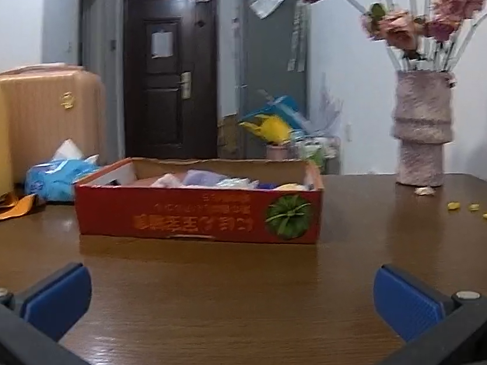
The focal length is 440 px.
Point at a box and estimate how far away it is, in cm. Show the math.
Position in the image: (111, 206)
Edge pixels: (75, 197), (322, 203)
Apparent size = √((322 - 75)² + (203 - 197)²) = 247 px
True size ≈ 32.8 cm
Depth = focal length × true size / apparent size = 440 × 32.8 / 247 = 58.4 cm
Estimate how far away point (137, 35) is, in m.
5.00
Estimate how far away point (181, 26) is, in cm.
500.3
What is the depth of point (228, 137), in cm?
479.4
